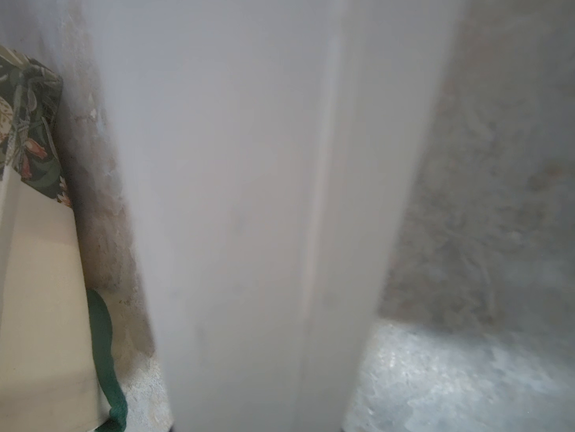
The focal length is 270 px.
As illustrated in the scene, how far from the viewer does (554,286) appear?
0.275 feet

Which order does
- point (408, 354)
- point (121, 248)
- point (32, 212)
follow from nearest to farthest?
1. point (408, 354)
2. point (32, 212)
3. point (121, 248)

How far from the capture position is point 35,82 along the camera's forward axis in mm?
176

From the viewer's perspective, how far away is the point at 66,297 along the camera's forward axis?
0.162 meters

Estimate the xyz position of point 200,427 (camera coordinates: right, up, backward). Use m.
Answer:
(-0.022, -0.049, -0.063)

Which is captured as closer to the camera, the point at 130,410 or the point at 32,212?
the point at 32,212

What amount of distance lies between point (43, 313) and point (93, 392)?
60 millimetres

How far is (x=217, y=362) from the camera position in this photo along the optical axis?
0.086 metres

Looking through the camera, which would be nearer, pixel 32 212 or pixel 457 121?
pixel 457 121

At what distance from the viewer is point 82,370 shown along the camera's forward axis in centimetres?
15.8

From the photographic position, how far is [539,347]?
0.088m

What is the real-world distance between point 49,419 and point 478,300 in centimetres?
21.2

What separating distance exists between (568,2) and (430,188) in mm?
47

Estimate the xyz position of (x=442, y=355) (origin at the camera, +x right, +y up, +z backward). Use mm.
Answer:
(54, -46, -101)

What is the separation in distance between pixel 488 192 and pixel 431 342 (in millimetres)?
52

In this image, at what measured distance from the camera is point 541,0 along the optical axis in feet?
0.241

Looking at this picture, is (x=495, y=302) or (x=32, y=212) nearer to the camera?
(x=495, y=302)

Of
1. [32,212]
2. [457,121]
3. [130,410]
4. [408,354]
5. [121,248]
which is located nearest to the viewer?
[457,121]

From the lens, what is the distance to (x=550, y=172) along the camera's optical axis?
7.9cm

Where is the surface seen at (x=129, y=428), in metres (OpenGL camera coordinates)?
(-0.177, -0.220, -0.272)

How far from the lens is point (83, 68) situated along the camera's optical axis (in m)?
0.172

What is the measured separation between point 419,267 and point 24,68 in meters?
0.275

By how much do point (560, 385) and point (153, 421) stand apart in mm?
289
